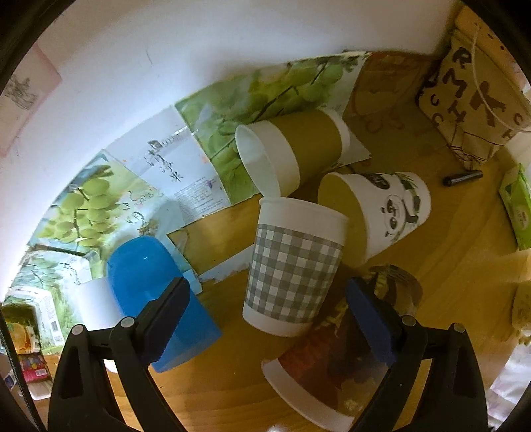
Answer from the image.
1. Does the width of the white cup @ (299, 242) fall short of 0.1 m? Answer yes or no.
yes
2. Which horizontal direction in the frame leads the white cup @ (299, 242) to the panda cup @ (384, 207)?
right
